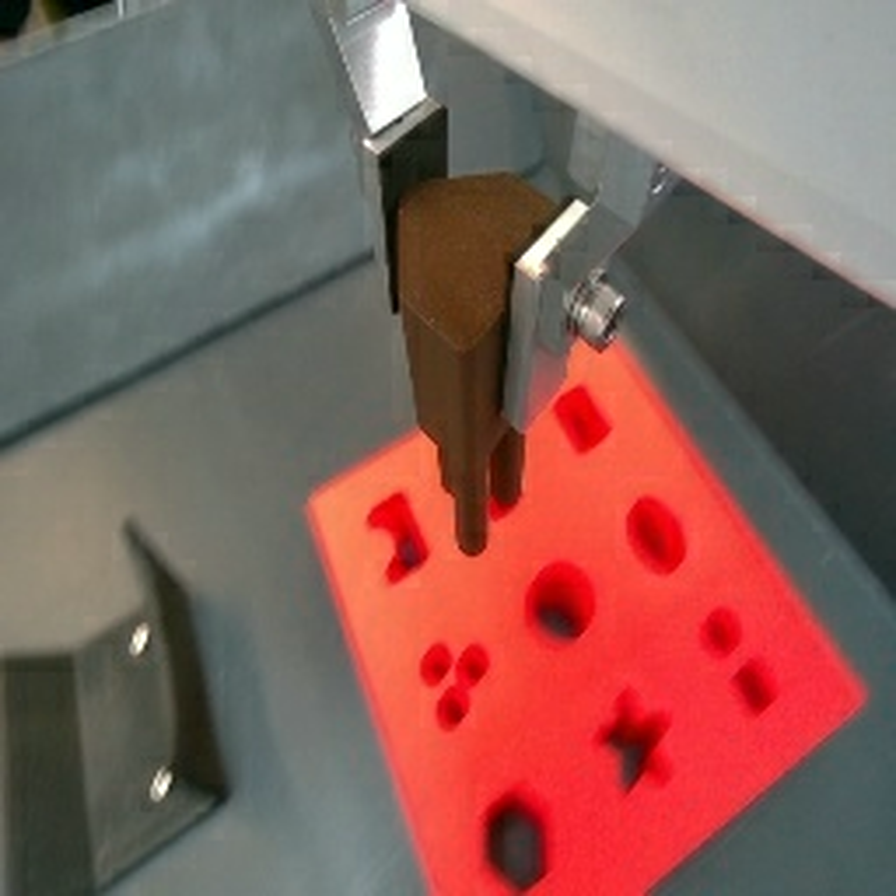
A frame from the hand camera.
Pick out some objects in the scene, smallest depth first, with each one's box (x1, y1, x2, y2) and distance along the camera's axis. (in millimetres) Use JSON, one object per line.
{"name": "red board with holes", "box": [308, 346, 864, 896], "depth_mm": 284}
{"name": "black metal bracket", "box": [0, 522, 228, 896], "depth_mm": 332}

